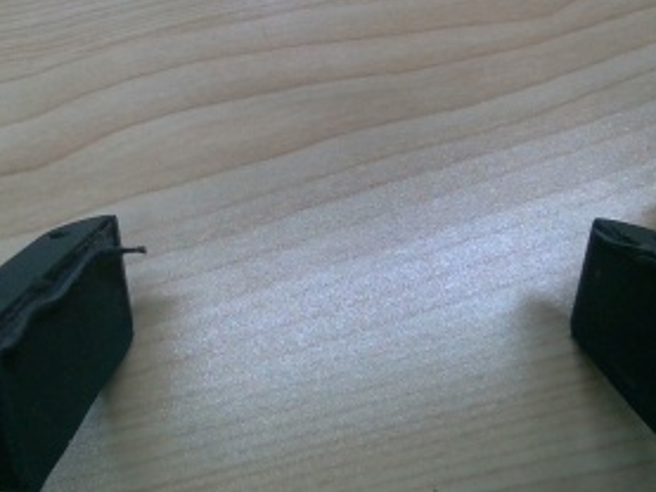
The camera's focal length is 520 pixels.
* **the surface at <84, 244> distance to camera (inches):** 3.4
* **the surface at <638, 292> range from camera (inches):** 3.3
* **camera proximity the surface at <645, 339> vs the surface at <652, 464>:** surface at <645, 339>
